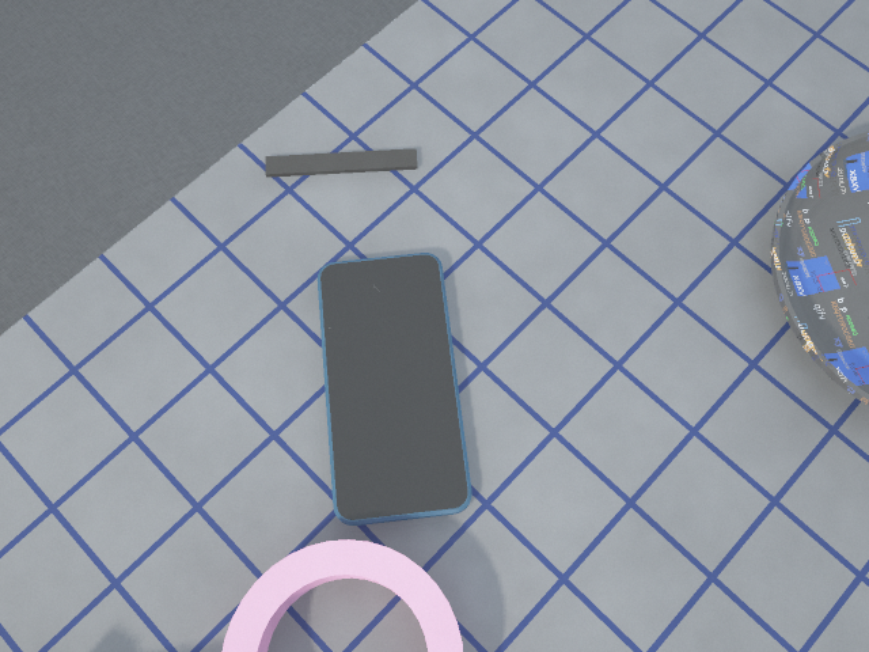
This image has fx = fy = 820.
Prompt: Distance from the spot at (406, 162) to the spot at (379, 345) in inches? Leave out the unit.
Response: 5

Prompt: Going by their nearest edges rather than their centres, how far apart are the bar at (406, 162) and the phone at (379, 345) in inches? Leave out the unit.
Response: 2

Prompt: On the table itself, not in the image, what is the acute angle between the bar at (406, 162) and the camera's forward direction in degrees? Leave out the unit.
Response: 86

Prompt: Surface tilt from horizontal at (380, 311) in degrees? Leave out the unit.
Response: 0

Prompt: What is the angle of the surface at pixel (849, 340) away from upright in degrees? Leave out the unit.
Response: 90

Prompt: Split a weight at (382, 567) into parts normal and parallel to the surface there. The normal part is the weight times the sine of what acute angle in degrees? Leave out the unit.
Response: 90

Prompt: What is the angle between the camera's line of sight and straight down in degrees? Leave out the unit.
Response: 21

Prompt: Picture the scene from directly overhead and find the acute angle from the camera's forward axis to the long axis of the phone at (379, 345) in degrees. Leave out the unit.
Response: 7

